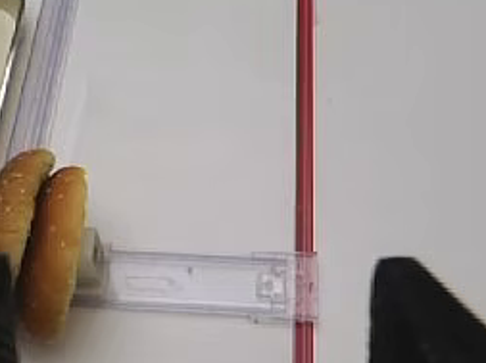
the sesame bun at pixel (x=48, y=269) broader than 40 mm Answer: no
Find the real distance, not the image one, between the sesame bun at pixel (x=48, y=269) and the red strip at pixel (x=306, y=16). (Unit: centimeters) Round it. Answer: 27 cm
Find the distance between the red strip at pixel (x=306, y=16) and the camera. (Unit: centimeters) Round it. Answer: 63 cm
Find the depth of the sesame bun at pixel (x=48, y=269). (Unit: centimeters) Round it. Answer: 45 cm
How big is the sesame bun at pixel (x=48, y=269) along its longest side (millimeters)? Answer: 84 mm
